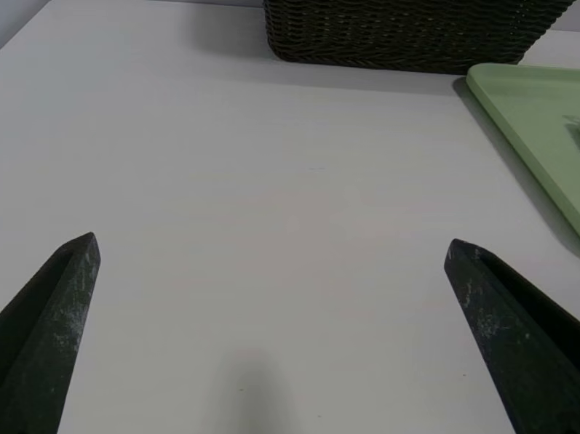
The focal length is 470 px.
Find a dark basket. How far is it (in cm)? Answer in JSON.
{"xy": [434, 35], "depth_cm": 40.6}
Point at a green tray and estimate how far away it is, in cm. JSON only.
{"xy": [535, 99], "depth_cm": 40.2}
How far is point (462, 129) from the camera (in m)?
0.36
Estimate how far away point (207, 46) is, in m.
0.45
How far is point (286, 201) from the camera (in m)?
0.29
